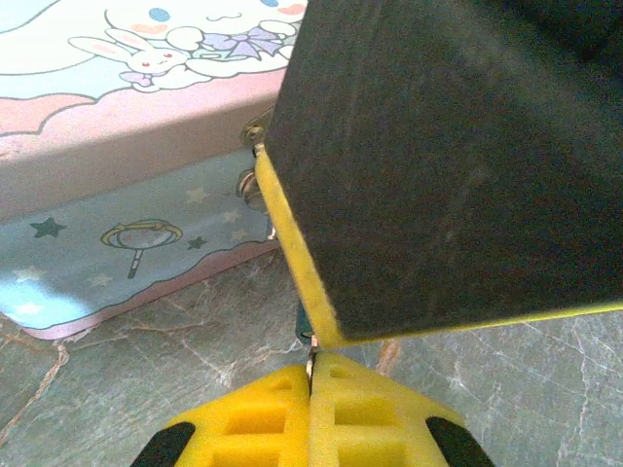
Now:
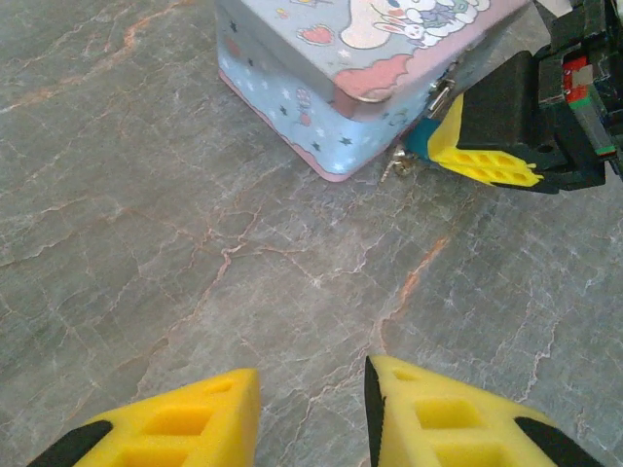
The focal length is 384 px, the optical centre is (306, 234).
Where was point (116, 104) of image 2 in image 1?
out of view
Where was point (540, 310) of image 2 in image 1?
[603, 375]
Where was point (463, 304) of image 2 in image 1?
[480, 381]
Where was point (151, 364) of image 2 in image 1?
out of view
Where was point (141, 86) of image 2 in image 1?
out of view
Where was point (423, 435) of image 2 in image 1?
on the gripper
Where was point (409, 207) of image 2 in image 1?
hidden
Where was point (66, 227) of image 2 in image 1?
out of view
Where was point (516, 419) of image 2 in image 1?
on the gripper
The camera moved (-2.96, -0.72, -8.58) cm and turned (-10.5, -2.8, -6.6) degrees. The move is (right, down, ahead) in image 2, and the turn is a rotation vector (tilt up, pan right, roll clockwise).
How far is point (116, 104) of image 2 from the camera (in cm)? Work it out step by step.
In image 1: out of view, so can't triangulate
Depth ≈ 24.7 cm
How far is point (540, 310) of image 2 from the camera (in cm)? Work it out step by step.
In image 1: (603, 375)
Lens distortion: small
Corrected for the turn = (603, 375) rotated by (10.5, 2.8, 6.6) degrees = (602, 336)
Parallax in x = 602 − 540 = 62 px
Pixels from centre = 602 − 306 = 296 px
Depth = (focal length × move right − pixels from centre × move ahead) / parallax = (384 × (-2.96) − 296 × (-8.58)) / 62 = (-1136.64 − (-2539.68)) / 62 = 1403.04 / 62 = 22.6 cm
